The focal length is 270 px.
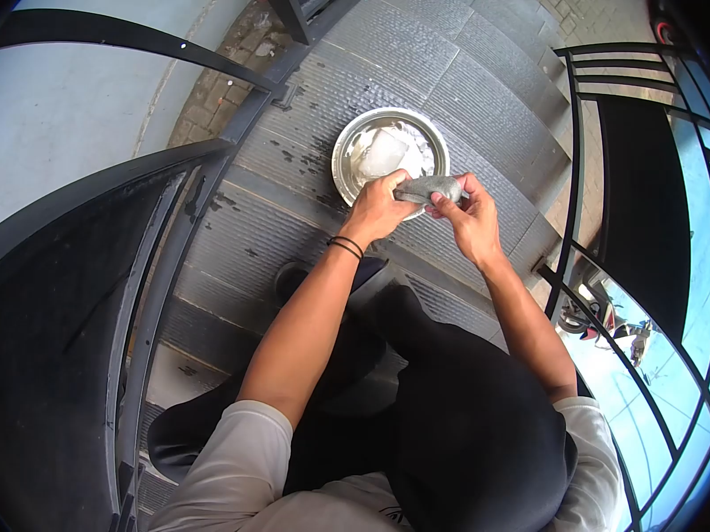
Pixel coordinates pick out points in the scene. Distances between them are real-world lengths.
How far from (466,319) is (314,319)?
421 millimetres

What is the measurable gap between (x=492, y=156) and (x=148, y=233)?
0.848 meters

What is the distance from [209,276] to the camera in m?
0.513

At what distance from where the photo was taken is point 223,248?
0.481 meters

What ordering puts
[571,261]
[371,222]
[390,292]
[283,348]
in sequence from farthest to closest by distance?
[571,261], [390,292], [371,222], [283,348]

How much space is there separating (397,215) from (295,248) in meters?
0.214

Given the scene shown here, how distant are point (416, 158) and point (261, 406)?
1.730 feet

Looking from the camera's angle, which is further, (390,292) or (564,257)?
(564,257)

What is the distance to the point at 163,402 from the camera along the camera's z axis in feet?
1.687

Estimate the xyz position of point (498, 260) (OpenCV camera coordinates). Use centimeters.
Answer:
(18.2, -0.8, 31.3)

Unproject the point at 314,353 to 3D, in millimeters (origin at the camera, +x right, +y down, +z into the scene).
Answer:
(-46, 101, 303)

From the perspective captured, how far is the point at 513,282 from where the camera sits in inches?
12.01

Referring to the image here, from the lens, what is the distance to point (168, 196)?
24.9 cm

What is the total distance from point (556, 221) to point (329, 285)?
2021 mm

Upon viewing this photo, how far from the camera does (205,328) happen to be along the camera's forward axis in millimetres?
514

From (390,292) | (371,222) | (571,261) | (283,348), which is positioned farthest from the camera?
(571,261)

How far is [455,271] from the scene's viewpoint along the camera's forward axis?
0.708 meters

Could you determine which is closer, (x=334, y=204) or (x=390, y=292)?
(x=390, y=292)

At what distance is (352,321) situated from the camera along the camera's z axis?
47.9 centimetres

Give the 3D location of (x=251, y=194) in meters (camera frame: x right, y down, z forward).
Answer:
(-0.178, -0.125, 0.439)

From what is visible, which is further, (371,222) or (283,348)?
(371,222)

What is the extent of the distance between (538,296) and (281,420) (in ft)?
7.459

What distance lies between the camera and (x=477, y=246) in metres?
0.312
